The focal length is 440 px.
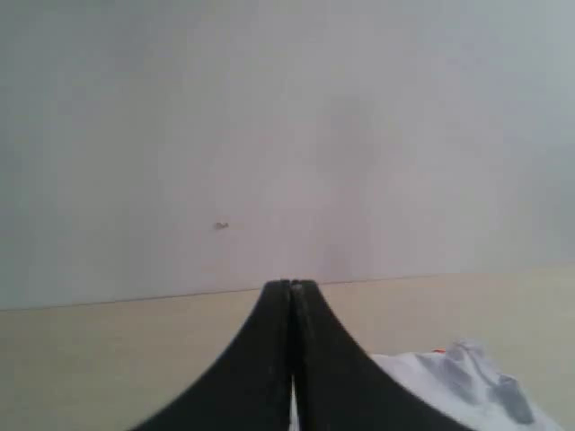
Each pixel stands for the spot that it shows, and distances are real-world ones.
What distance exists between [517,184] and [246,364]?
0.895m

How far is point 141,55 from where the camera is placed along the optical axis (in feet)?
1.922

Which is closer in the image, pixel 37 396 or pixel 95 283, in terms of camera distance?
pixel 37 396

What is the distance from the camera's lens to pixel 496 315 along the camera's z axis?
0.752 meters

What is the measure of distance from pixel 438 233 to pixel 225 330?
44.2cm

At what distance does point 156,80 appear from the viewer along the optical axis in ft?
1.977

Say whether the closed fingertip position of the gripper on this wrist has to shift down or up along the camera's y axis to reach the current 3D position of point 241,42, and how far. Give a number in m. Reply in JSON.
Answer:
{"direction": "up", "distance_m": 0.244}

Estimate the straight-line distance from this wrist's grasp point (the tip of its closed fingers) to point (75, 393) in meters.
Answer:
0.504

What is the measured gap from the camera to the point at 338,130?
70.5 centimetres

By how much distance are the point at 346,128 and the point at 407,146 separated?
0.121 metres

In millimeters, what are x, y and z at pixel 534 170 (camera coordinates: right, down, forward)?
(473, -49, 851)

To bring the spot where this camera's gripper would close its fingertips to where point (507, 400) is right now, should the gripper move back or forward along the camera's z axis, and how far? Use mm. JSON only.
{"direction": "forward", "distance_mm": 406}

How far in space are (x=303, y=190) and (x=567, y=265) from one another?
65.3 cm

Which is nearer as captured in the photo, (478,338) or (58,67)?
(58,67)

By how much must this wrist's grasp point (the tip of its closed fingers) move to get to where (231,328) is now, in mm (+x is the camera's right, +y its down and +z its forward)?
(-83, 166, 541)

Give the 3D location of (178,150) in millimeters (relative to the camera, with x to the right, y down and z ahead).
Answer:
(-156, -66, 645)

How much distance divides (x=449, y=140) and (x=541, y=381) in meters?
0.390

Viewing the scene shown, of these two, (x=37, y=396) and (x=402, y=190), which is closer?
(x=37, y=396)

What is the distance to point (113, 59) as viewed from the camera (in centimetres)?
57.9

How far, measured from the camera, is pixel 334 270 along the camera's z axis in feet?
2.640

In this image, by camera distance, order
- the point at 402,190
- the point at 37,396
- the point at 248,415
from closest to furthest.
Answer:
the point at 248,415
the point at 37,396
the point at 402,190

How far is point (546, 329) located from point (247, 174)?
0.543 metres

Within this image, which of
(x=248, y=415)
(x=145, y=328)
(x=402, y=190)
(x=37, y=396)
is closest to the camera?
(x=248, y=415)

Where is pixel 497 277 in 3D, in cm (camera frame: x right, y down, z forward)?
(42.5, 16.4, 89.7)

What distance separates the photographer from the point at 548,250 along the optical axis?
3.086 feet

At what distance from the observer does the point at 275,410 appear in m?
0.063

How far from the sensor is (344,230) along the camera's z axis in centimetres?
77.9
